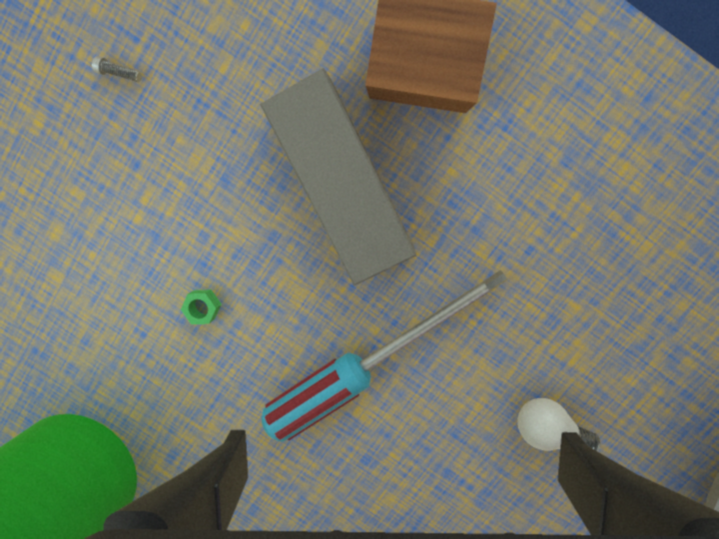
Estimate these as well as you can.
what depth is the block at (339, 177) at
[m] A rough figure will do. Format: JSON
=> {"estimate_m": 0.20}
what depth is the screwdriver at (351, 374) at
[m] A rough figure will do. Format: JSON
=> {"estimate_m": 0.23}
what depth is the bolt at (114, 69) at
[m] A rough figure will do. Format: JSON
=> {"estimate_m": 0.22}
what depth is the surface at (427, 365) at
[m] A rough figure will do. Format: JSON
=> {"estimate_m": 0.24}
what depth is the bulb at (549, 424) at
[m] A rough figure will do. Format: JSON
=> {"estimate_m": 0.22}
what depth is the mug at (63, 479) at
[m] A rough figure will do. Format: JSON
=> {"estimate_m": 0.22}
Less than 0.18 m between the lens and the nut at (194, 312)? Format: JSON
=> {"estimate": false}
How far does the camera sit from the surface at (581, 111) (m)? A rough figure will do. Format: JSON
=> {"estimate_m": 0.22}
